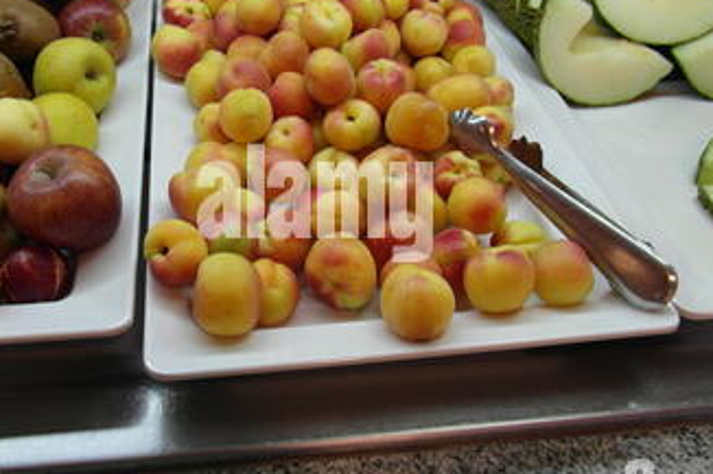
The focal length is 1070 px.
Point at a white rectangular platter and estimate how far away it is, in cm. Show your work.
Position in the image: (368, 326)
Endpoints: (149, 282), (670, 309)
Span in the image = √((670 - 149)² + (309 - 282)²) = 522 px
Physical span ≈ 32.7 cm
Distance from the camera = focal length · physical span / span in the image = 1070 · 32.7 / 522 = 67.0 cm
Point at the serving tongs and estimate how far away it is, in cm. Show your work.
Position in the image: (576, 217)
Endpoints: (456, 112), (672, 300)
Span in the image = √((672 - 456)² + (300 - 112)²) = 286 px
Physical span ≈ 19.2 cm
Distance from the camera = focal length · physical span / span in the image = 1070 · 19.2 / 286 = 71.8 cm
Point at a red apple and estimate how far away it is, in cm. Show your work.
Position in the image: (66, 199)
Endpoints: (9, 184), (119, 215)
Span in the image = √((119 - 9)² + (215 - 184)²) = 114 px
Physical span ≈ 7.4 cm
Distance from the camera = focal length · physical span / span in the image = 1070 · 7.4 / 114 = 69.5 cm
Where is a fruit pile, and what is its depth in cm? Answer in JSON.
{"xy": [337, 143], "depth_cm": 80.8}
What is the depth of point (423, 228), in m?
0.730
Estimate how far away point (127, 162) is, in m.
0.791
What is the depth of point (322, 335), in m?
0.671
